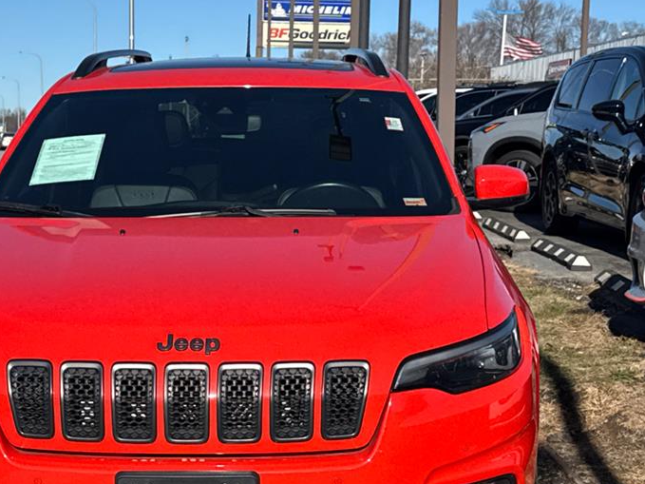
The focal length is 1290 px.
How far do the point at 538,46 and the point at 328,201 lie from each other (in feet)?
192

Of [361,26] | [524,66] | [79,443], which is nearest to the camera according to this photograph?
[79,443]

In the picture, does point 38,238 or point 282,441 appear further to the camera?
point 38,238

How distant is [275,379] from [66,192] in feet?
5.74

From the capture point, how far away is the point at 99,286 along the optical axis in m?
3.63

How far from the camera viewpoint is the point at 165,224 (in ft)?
14.3

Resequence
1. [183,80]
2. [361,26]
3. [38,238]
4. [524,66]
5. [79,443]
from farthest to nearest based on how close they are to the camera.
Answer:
[524,66], [361,26], [183,80], [38,238], [79,443]

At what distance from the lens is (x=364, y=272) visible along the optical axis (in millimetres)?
3795

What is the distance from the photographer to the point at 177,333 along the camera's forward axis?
336 cm

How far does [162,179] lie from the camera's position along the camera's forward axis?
15.9ft

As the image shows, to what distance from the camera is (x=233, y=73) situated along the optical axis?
211 inches

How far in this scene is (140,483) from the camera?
324 centimetres

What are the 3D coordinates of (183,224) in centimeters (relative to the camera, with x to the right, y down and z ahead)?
(-47, -6, 434)

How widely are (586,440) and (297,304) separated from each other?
9.73ft

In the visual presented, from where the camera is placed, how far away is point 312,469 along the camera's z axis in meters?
3.28

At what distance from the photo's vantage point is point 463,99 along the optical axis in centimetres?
2456

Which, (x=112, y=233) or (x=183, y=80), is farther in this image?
(x=183, y=80)

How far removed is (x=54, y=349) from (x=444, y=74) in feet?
29.3

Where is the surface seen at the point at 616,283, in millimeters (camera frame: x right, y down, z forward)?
(1912, 274, 8526)

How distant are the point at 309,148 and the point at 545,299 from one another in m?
4.87

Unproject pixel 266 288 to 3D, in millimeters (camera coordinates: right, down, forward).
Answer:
(-157, 130, 3612)

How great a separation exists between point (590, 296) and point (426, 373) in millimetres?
6060

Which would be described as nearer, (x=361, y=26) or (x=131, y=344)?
(x=131, y=344)
